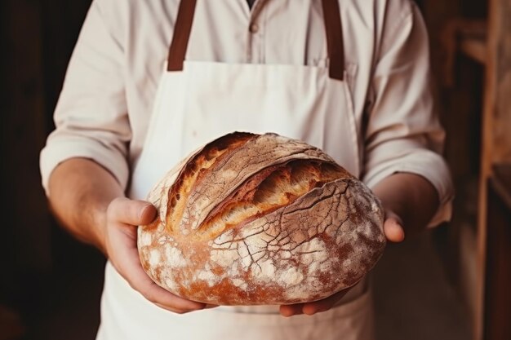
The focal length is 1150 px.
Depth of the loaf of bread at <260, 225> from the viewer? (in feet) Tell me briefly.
The camera is 4.1 ft from the loaf of bread at <260, 225>.

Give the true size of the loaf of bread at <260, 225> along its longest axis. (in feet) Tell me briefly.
Best guess, 0.9 ft.

